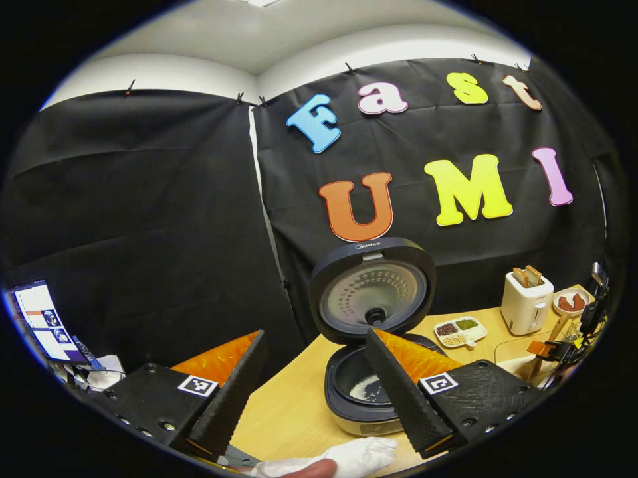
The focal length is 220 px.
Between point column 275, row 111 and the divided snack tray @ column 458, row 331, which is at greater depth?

point column 275, row 111

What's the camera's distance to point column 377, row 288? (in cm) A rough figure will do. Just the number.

34

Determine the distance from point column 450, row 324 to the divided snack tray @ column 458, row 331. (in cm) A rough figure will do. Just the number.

5

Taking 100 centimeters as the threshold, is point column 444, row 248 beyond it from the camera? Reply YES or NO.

NO

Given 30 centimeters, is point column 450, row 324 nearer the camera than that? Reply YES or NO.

NO

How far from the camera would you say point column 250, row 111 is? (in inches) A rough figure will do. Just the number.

38

